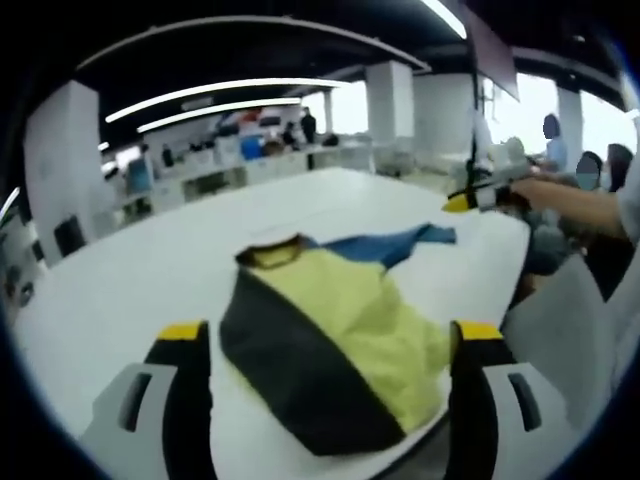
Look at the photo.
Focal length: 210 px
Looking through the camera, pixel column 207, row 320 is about 30 centimeters away.
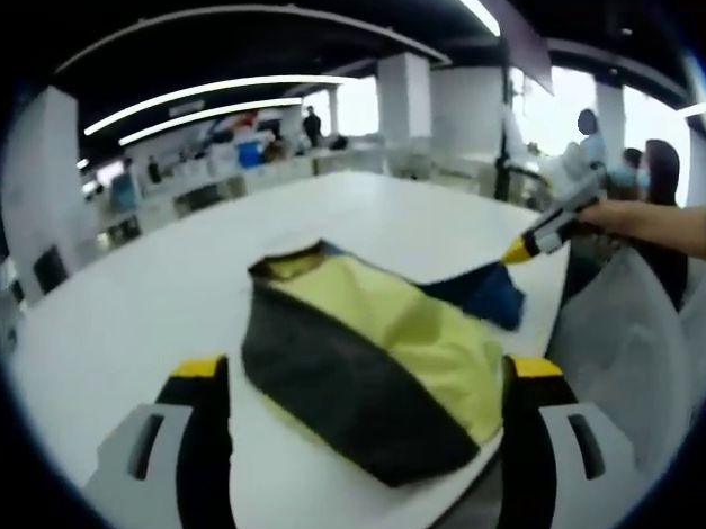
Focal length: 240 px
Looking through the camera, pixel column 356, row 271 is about 41 centimeters away.
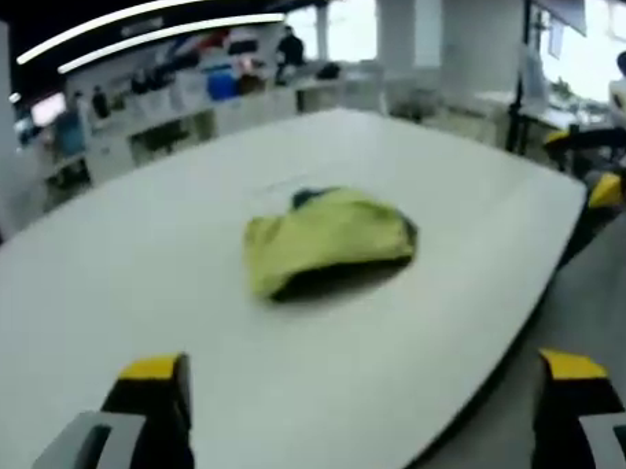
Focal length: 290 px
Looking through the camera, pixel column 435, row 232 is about 47 centimeters away.
